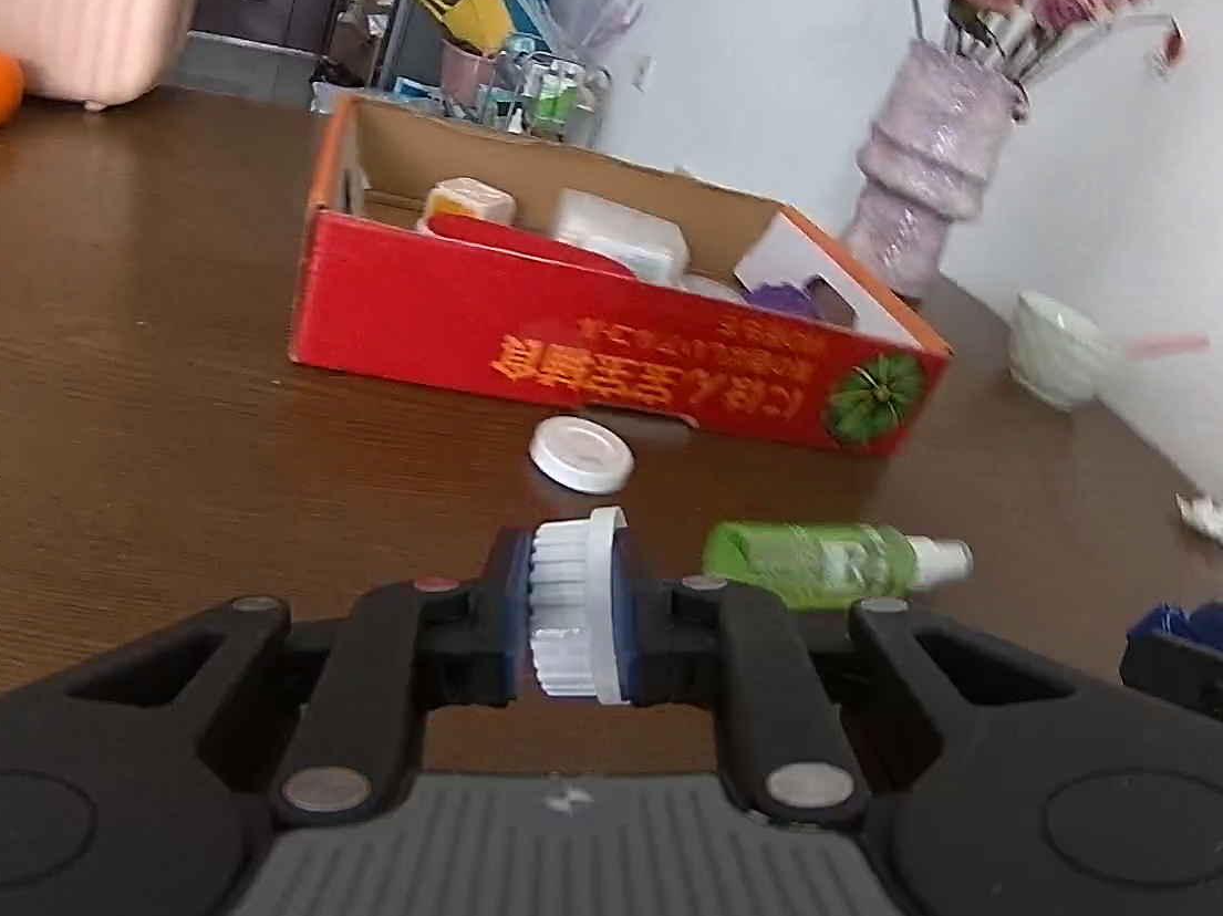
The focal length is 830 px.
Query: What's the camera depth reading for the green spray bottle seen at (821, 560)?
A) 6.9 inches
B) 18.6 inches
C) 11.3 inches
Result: C
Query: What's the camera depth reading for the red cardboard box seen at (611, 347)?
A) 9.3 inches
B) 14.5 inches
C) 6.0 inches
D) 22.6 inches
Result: B
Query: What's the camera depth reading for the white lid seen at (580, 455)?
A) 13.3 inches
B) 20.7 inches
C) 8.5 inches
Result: A
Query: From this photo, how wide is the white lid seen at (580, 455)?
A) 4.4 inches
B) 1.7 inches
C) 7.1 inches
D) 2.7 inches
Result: B
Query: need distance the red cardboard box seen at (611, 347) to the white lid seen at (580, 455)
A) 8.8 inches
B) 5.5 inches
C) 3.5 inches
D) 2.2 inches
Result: D
